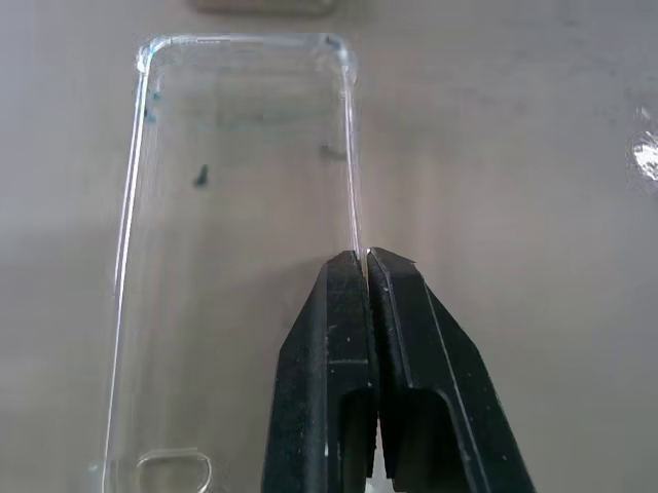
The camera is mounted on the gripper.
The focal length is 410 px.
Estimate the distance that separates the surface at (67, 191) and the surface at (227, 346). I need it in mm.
approximately 62 mm
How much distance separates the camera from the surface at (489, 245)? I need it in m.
approximately 0.117 m
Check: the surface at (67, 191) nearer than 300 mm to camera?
yes
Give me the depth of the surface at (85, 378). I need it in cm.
approximately 9.5 cm
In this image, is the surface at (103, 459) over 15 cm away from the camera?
no
